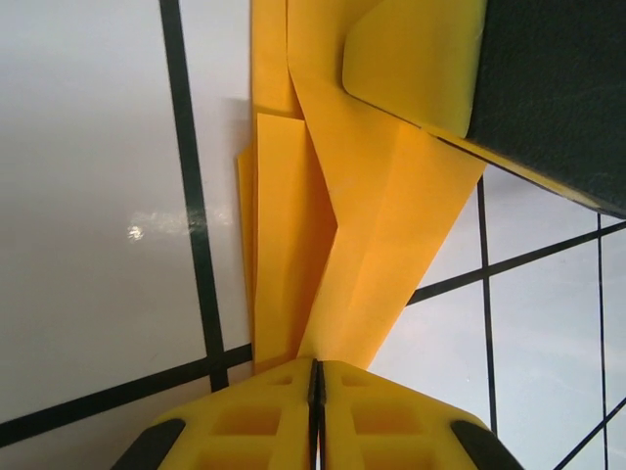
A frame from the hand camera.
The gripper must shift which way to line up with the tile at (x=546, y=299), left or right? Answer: right
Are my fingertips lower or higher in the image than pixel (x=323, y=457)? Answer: higher
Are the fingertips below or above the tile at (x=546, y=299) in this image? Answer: below
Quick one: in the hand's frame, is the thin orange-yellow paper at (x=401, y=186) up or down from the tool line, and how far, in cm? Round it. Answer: up by 4 cm
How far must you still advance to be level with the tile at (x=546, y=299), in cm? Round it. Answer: 7 cm
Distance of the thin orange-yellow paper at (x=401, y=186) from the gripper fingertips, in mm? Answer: 57 mm
